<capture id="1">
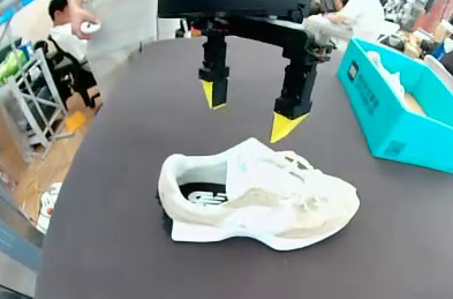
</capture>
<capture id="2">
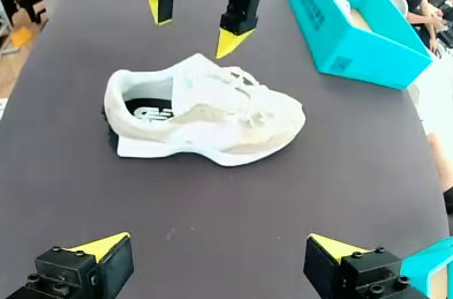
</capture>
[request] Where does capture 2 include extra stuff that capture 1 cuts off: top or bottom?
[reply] Bottom.
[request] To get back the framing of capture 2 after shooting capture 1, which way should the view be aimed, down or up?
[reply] Down.
